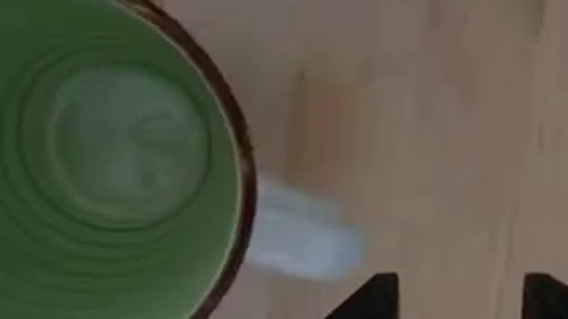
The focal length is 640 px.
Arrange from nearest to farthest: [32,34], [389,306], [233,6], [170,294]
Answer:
1. [389,306]
2. [170,294]
3. [32,34]
4. [233,6]

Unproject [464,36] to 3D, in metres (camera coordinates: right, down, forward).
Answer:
(0.069, -0.048, 0.240)

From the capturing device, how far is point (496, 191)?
0.247 metres

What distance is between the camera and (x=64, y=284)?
167 mm

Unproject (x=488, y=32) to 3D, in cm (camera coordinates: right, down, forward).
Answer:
(7.9, -4.9, 24.0)

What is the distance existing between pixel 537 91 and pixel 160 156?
0.145 m

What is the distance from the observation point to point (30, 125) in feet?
0.721

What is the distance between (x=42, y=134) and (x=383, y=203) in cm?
12.0

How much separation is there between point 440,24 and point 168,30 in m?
0.131

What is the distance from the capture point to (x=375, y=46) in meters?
0.239

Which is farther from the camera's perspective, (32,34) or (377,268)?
(377,268)

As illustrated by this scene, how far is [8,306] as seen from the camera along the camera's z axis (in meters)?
0.153

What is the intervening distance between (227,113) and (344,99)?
0.107m

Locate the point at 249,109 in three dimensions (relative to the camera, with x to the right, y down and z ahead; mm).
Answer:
(-11, -18, 240)

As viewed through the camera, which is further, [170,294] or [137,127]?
[137,127]

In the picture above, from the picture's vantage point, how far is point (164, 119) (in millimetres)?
236

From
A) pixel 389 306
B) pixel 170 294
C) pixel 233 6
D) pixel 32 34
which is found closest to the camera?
pixel 389 306

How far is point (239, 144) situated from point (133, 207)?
11.1 cm

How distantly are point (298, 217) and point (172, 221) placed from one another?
0.078 metres

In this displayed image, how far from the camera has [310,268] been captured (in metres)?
0.165

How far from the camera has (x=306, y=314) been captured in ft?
0.819

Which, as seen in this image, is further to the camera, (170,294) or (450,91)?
(450,91)

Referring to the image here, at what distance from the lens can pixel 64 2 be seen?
15.3 centimetres
